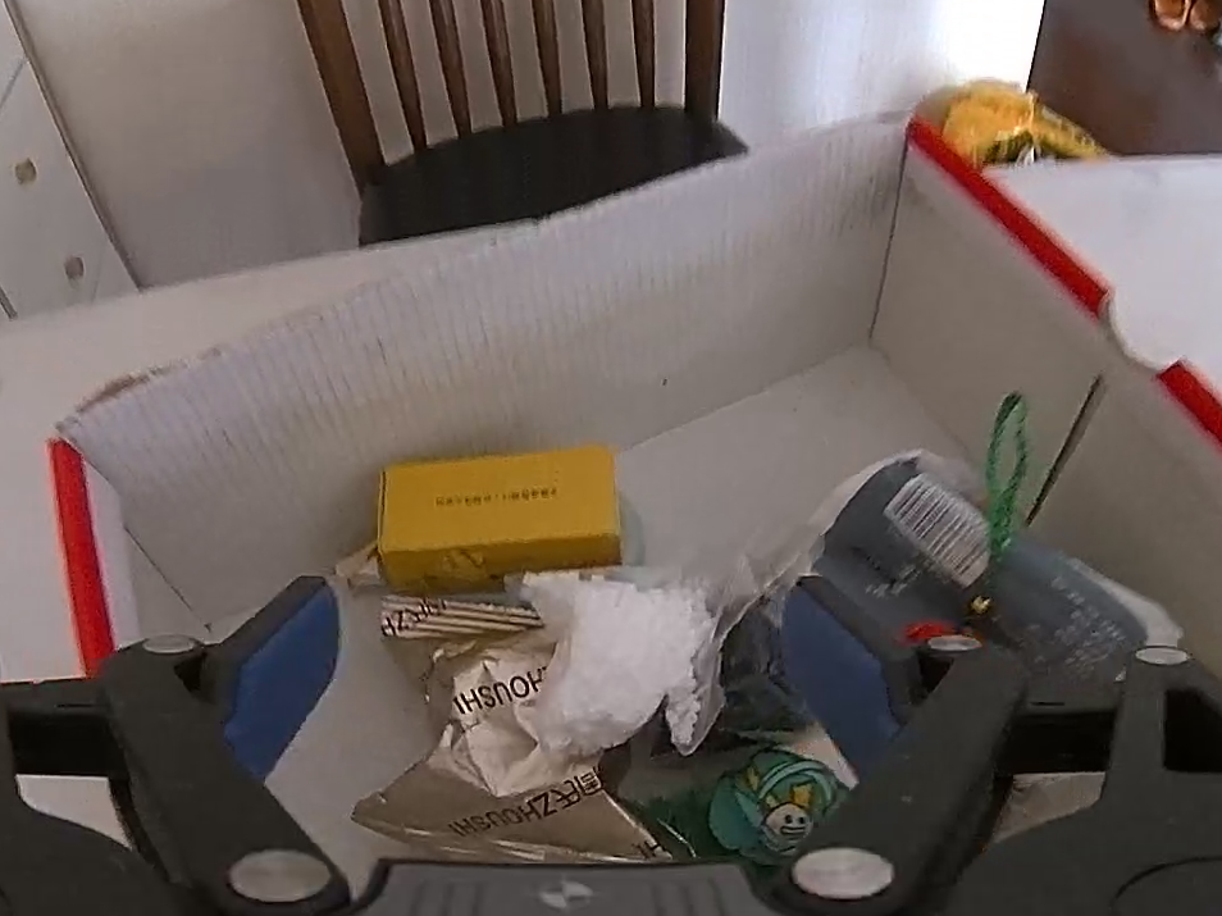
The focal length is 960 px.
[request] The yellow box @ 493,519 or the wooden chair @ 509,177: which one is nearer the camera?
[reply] The yellow box
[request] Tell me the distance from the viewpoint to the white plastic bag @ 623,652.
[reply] 23.3 centimeters
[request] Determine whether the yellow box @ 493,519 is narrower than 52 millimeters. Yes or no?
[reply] Yes
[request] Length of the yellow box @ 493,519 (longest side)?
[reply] 7.2 centimeters
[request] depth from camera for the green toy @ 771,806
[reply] 22.3 centimeters
